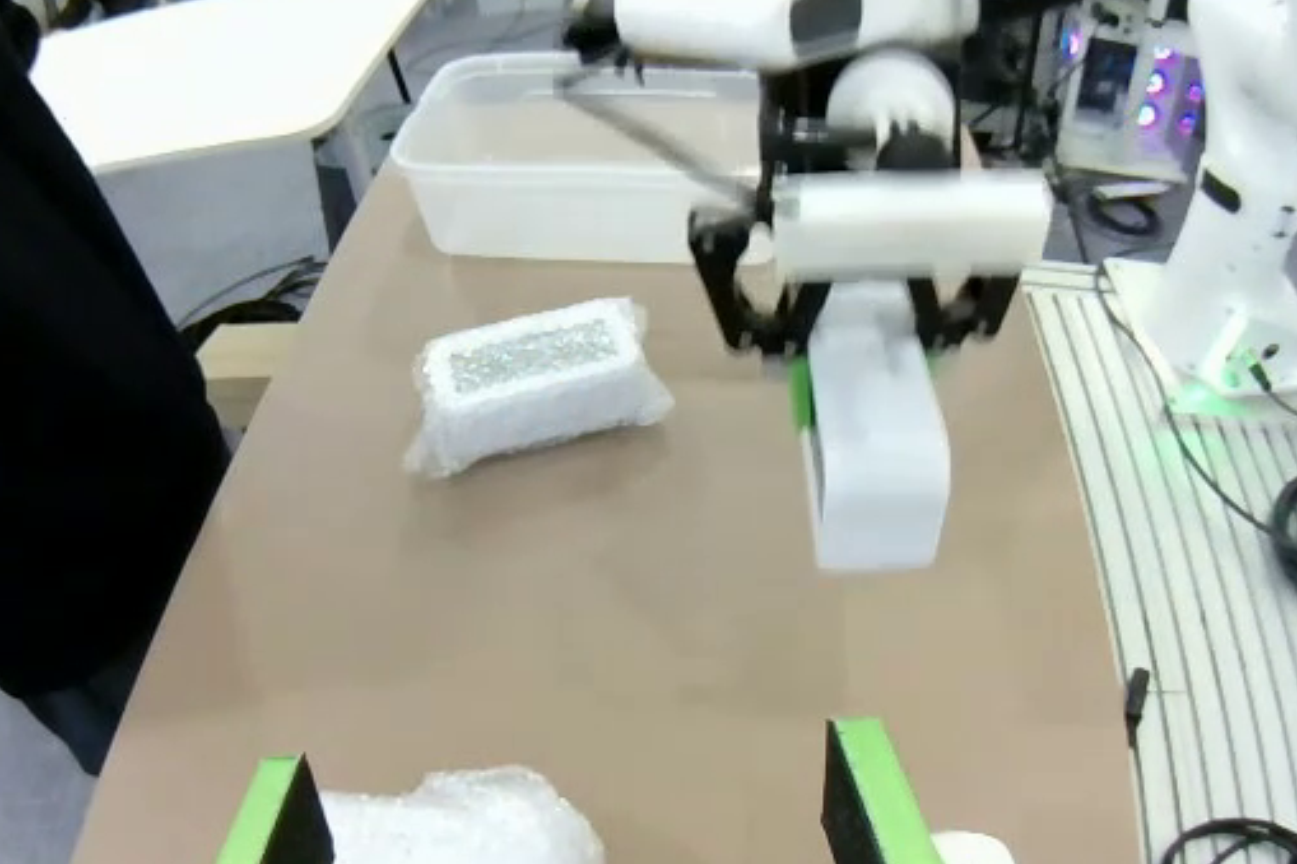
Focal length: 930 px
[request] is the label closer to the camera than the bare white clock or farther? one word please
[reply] Farther
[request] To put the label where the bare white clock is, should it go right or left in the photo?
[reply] Right
